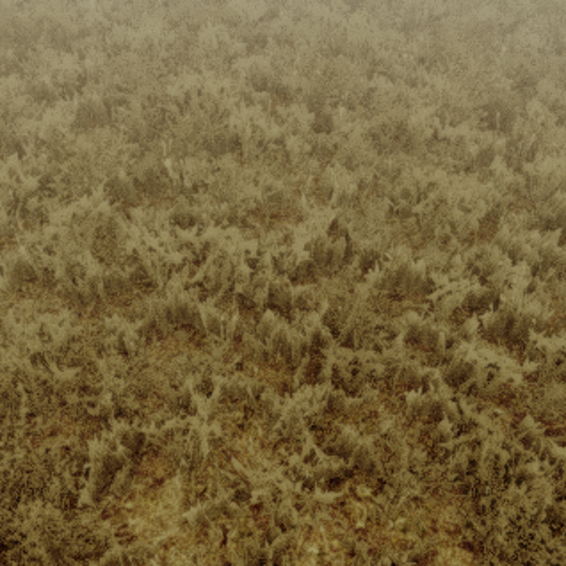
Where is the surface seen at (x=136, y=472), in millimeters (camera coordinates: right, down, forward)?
(-829, 1070, 3684)

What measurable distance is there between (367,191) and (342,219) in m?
0.47

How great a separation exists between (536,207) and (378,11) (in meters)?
4.43

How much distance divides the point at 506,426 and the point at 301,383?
145cm

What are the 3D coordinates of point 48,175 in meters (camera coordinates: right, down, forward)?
(-1.98, -0.96, 5.06)

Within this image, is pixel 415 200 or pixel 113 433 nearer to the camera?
pixel 113 433

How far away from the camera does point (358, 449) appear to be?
3659 mm

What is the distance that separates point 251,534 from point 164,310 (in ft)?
5.06

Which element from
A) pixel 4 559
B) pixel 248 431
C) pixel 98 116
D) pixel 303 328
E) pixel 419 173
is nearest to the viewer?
pixel 4 559

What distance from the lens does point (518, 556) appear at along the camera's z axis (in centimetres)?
328

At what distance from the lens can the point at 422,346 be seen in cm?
439

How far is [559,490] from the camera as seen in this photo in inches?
140

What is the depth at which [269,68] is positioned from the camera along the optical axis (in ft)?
20.4

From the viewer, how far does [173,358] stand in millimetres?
4002

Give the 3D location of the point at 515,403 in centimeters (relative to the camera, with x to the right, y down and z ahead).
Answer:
(168, 84, 411)

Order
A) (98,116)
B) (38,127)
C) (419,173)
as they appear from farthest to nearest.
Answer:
(98,116)
(38,127)
(419,173)

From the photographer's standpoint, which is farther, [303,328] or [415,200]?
[415,200]

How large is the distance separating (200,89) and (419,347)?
12.2ft

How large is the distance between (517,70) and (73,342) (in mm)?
6255

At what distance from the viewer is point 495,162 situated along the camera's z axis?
545 cm

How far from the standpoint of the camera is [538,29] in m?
8.10

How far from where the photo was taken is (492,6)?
27.3ft
